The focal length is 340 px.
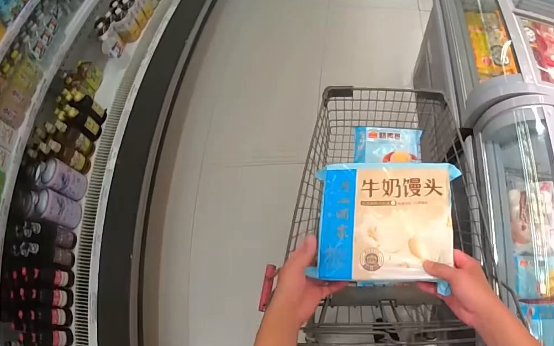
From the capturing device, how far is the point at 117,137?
1.443 m

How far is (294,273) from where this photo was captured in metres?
0.477

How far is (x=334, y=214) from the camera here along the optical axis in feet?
1.806

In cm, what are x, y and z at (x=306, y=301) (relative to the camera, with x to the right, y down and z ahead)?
(4.0, 19.4, 49.0)

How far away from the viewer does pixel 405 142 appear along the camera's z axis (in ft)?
3.513

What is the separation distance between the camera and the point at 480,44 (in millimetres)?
1125

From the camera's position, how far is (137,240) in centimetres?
150.3

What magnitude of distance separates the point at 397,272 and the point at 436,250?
0.234ft

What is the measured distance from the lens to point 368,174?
22.43 inches

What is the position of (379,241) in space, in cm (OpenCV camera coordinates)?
(16.0, 10.7, 50.5)

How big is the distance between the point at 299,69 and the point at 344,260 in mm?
1608

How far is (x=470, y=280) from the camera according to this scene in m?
0.397

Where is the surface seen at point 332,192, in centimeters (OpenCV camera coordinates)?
(9.5, 3.3, 57.3)

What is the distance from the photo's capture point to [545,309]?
2.193ft
